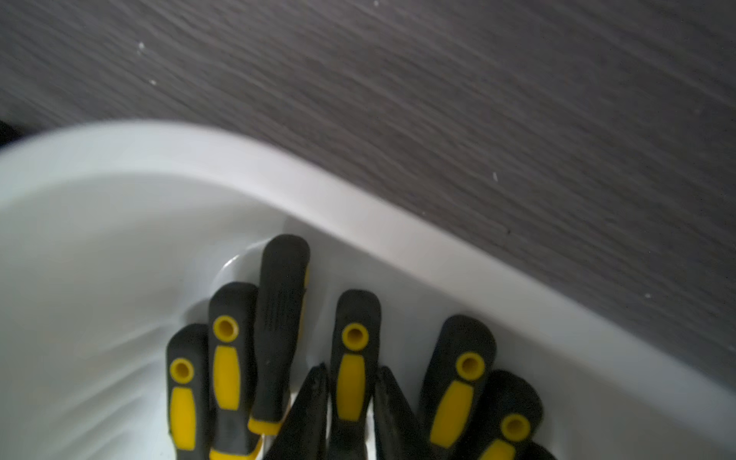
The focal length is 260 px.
(1) Is point 302,327 out past 0.05 meters from the camera?
Solution: yep
(2) What is the true 3D distance from point 549,266 to point 449,156? Roughly is fine.
Solution: 0.05 meters
(3) Give the depth of point 449,156 relative to the camera. Roughly is fine.
Solution: 0.09 meters
(4) Is the camera more than 0.2 meters away from point 391,155?
Solution: nope
(5) From this vantage point, how far off is point 112,109? Roughly is fine.
Solution: 0.09 meters
(6) Please report the distance between the lens and point 589,33. Roughly is fine.
Solution: 0.08 meters
